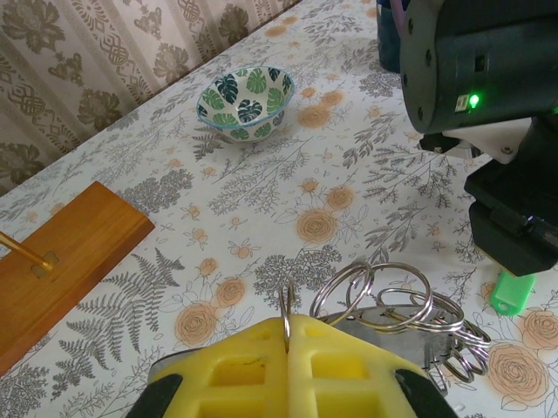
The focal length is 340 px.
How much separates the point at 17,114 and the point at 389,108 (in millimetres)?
506

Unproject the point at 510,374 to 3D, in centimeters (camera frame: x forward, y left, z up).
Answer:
(23.5, -16.0, -11.6)

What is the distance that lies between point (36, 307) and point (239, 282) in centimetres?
20.7

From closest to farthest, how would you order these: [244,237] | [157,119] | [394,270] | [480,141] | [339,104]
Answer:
[480,141], [394,270], [244,237], [339,104], [157,119]

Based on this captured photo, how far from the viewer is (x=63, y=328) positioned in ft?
1.098

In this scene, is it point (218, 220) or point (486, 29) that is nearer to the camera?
point (486, 29)

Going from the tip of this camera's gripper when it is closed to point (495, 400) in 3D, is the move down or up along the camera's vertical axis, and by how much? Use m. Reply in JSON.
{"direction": "down", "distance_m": 0.096}

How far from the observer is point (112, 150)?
1.642 feet

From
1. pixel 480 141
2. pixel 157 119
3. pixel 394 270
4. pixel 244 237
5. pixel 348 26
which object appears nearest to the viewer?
pixel 480 141

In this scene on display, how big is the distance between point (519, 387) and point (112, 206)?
0.420m

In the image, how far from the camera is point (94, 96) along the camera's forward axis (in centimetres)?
52.3

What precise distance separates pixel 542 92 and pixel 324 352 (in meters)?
0.131

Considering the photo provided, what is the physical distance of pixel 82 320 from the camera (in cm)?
33.6

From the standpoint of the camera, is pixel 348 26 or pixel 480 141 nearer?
pixel 480 141

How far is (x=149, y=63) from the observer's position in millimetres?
552

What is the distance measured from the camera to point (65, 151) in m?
0.534

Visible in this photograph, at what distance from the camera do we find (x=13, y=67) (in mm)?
441

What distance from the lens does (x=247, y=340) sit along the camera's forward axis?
7.7 centimetres

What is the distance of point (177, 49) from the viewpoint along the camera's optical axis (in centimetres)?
57.2

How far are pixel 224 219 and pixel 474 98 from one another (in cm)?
28.5

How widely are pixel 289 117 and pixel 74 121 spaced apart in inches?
13.28

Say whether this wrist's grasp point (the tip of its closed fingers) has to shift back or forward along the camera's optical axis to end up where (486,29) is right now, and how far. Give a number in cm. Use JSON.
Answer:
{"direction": "forward", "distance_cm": 2.7}

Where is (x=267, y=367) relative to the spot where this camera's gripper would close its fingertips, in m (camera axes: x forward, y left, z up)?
(-0.027, 0.005, 0.003)

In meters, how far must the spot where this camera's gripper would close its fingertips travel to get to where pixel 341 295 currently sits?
0.212

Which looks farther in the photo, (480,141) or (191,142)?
(191,142)

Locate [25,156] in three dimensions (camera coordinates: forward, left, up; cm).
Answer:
(50.0, 38.2, 7.9)

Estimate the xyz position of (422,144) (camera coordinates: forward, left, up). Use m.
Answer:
(0.272, -0.113, 0.052)
